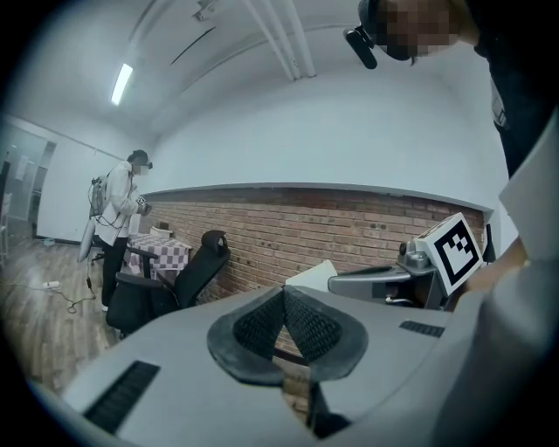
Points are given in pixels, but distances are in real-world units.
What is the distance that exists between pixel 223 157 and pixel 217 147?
23.1cm

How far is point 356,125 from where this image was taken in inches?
30.40

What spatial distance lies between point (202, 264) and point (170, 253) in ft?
1.877

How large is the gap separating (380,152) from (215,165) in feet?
4.700

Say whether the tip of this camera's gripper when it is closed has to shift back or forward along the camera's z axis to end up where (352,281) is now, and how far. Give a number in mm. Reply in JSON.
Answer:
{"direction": "forward", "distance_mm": 39}

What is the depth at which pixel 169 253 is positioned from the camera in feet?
3.560

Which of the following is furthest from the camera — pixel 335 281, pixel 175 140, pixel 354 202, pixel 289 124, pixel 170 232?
pixel 175 140

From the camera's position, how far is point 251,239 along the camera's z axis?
1.092m

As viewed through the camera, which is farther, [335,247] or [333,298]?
[335,247]

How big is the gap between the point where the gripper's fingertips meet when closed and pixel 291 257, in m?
0.868

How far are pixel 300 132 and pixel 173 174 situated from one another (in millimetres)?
1862

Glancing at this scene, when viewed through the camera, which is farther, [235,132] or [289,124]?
[235,132]

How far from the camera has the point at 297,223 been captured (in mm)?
973

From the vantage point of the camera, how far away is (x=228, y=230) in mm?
1195

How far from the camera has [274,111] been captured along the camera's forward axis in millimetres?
1056

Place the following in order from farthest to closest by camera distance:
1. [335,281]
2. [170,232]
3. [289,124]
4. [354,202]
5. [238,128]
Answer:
1. [170,232]
2. [238,128]
3. [289,124]
4. [354,202]
5. [335,281]

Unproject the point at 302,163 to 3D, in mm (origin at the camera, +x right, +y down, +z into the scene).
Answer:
(150, -411, 880)

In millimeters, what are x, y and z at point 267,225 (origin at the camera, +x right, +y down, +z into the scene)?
(-108, 29, 1057)

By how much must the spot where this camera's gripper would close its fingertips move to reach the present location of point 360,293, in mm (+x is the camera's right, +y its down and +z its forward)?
(91, 37, 30)

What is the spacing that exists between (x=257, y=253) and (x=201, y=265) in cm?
44.4

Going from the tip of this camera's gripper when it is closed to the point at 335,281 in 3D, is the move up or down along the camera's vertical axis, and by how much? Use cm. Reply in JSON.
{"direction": "down", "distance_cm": 2.8}

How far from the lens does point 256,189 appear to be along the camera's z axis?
3.772ft

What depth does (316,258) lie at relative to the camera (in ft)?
2.906

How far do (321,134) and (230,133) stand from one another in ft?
3.209

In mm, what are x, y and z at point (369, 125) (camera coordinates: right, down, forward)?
(644, -712, 737)

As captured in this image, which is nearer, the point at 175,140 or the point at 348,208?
the point at 348,208

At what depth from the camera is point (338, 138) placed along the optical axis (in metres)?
0.811
